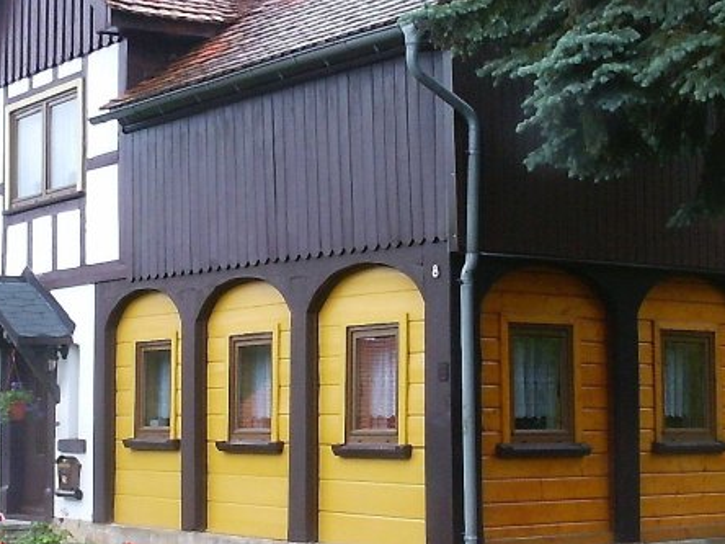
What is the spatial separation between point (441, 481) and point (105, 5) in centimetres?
688

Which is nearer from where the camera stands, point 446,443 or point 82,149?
point 446,443

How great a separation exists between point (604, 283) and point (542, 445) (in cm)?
167

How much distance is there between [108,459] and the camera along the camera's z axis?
1822cm

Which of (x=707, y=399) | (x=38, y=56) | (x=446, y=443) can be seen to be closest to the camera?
(x=446, y=443)

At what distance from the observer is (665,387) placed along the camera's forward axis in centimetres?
1589

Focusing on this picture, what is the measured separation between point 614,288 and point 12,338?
709 centimetres

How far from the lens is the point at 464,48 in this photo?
471 inches

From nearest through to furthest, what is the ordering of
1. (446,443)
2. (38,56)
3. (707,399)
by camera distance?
(446,443)
(707,399)
(38,56)

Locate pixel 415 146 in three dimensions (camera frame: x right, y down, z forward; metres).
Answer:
(0.45, -1.07, 14.01)

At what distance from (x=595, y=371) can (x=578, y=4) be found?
496cm

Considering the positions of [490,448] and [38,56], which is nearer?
[490,448]

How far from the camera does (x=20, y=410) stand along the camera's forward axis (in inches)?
747

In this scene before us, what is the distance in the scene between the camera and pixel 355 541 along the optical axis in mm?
14604

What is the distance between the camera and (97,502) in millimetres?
18245

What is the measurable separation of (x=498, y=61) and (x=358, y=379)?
13.9 feet

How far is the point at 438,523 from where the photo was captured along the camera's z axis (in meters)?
13.6

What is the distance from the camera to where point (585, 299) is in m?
15.1

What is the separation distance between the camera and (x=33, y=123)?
20249mm

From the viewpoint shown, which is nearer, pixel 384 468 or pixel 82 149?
pixel 384 468

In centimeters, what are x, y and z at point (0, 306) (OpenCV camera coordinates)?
(-413, 39, 1884)

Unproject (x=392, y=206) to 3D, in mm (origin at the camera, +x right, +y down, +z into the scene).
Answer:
(261, -565, 14267)

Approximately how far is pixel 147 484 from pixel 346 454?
365cm
